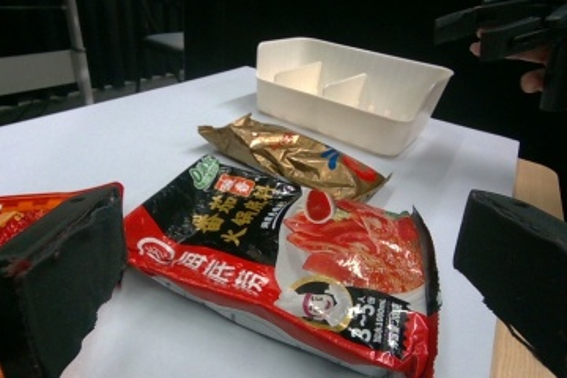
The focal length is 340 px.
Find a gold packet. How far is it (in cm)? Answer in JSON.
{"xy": [259, 144], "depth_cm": 35.0}
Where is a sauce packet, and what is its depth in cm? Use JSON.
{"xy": [326, 282], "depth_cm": 19.7}
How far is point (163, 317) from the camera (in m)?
0.20
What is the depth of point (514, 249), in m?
0.07
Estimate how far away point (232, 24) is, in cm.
133.2
